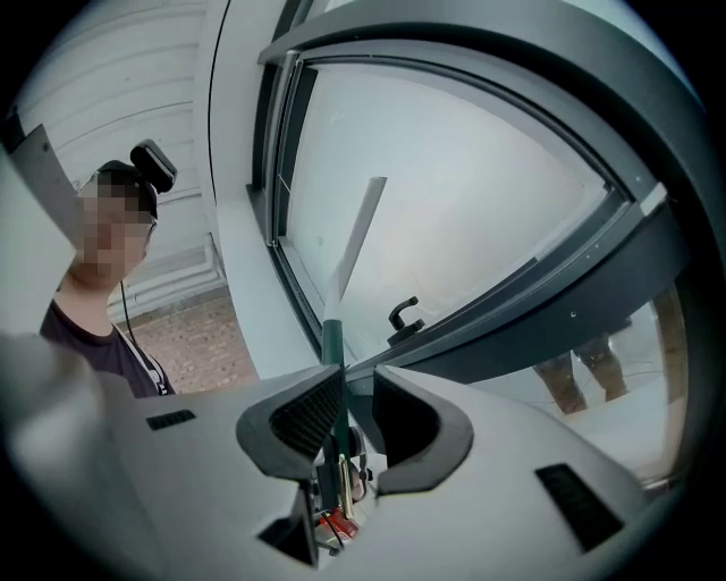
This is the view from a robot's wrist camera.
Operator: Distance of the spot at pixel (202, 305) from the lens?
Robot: Looks like 146.6 centimeters.
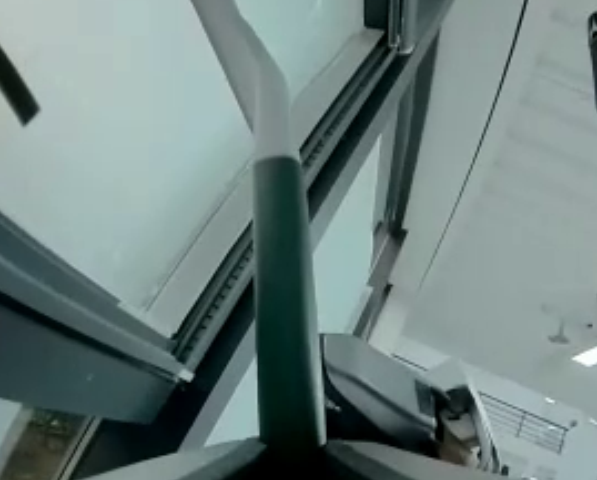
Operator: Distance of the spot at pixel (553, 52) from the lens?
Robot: Looks like 123.7 centimeters.
